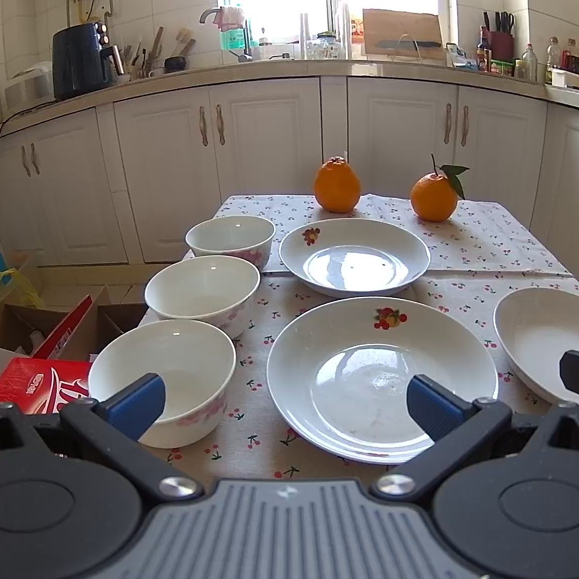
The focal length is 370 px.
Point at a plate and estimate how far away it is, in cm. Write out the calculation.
Pixel: (342, 257)
Opposite edges: (281, 260), (429, 254)
Apparent size = sqrt((429 - 281)^2 + (260 - 254)^2) = 148 px
Real size ≈ 17.9 cm
Distance = focal length * real size / apparent size = 370 * 17.9 / 148 = 44.7 cm
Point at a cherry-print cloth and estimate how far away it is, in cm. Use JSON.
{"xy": [253, 443], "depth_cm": 25.2}
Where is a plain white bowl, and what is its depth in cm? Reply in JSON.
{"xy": [250, 232], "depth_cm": 47.5}
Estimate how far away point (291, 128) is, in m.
1.161
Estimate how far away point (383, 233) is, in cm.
48.9
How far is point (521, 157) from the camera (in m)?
1.101
